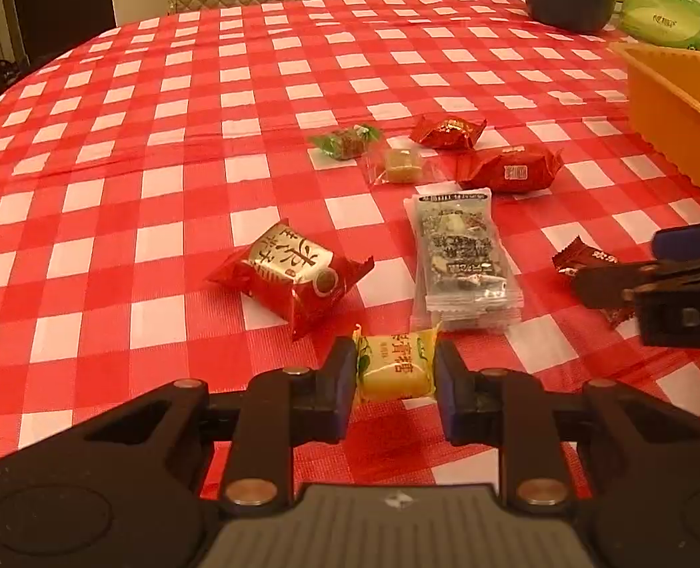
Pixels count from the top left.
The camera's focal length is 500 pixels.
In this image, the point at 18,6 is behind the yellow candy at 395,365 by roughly 80.4in.
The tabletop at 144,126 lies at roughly 13.5in from the camera.
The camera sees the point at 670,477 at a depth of 2.3in.
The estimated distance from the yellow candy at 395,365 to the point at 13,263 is 9.2in.
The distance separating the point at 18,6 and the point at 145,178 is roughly 123.2in.
